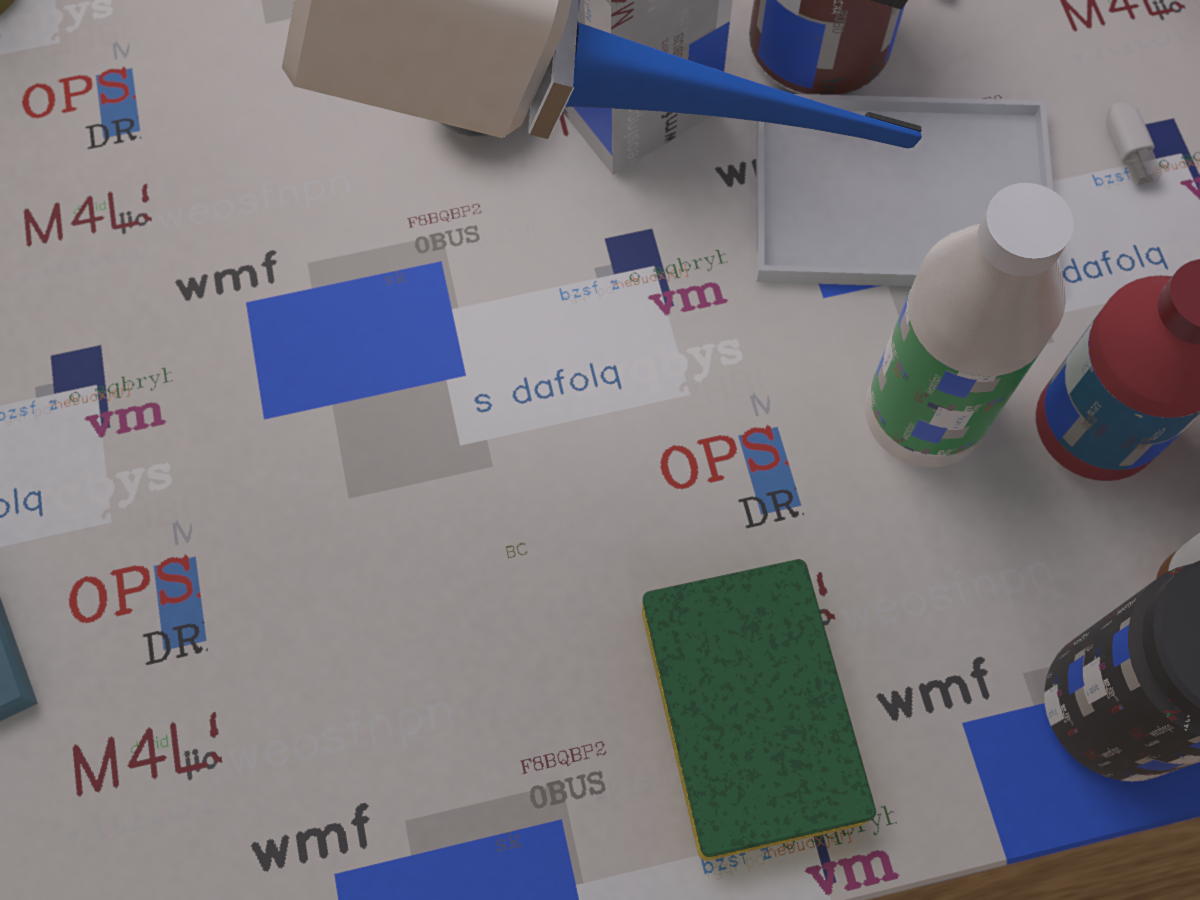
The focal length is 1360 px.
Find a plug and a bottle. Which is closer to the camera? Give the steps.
Plug: at (1133, 143), depth ≈ 66.6 cm
Bottle: at (971, 328), depth ≈ 50.3 cm
Comparison: 50.3 < 66.6
Answer: bottle
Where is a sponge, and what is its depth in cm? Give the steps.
Location: (755, 710)
Edge pixels: (726, 574), (789, 841)
Size in pixels = √((789 - 726)² + (841 - 574)²) = 274 px
Actual size ≈ 11.1 cm
Distance = focal length · actual size / size in pixels = 1360 · 11.1 / 274 = 55.1 cm
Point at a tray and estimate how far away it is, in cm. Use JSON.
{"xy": [887, 190], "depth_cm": 67.0}
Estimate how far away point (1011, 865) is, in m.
1.427
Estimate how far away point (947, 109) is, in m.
0.683
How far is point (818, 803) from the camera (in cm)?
54.2
